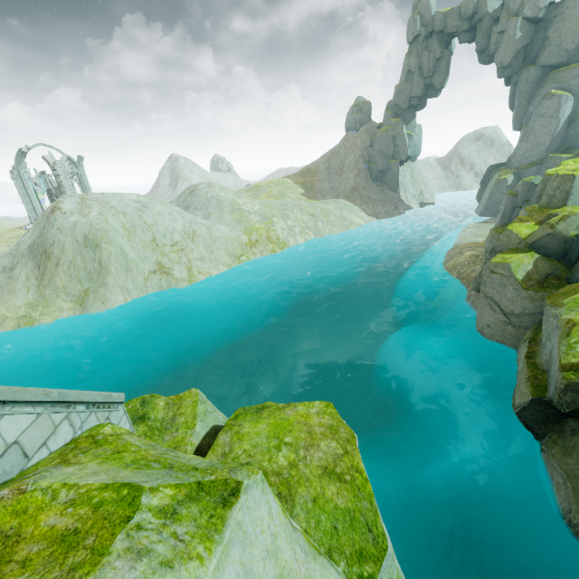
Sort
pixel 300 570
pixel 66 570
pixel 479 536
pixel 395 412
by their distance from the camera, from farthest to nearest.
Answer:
1. pixel 395 412
2. pixel 479 536
3. pixel 300 570
4. pixel 66 570

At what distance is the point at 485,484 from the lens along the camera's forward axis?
407 inches

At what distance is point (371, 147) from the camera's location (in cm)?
5028

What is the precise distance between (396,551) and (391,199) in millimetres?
48798

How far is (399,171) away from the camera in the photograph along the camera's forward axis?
5178 cm

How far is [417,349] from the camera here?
59.3ft

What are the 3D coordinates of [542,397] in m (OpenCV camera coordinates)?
(8.15, 3.49, 9.34)

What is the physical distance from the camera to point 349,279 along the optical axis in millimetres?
35125

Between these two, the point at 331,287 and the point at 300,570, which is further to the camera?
the point at 331,287

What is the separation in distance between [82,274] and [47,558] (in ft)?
87.5

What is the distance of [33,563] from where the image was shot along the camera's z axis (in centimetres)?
244

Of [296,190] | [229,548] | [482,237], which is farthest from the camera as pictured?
[296,190]

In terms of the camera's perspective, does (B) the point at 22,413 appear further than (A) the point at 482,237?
No

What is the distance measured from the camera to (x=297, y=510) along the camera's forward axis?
4750 mm

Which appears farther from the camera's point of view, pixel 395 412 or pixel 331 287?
pixel 331 287

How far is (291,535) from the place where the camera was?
4.07 m

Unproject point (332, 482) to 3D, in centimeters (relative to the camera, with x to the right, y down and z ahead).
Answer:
(76, 343, 514)

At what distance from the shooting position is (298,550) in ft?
13.0

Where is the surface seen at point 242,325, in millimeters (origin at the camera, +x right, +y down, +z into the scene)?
(-4235, 3248, 26312)

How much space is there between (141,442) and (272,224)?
33.8m

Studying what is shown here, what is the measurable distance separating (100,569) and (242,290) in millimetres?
26675

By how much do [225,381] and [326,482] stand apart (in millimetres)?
18880

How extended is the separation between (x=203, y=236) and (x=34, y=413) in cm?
2789
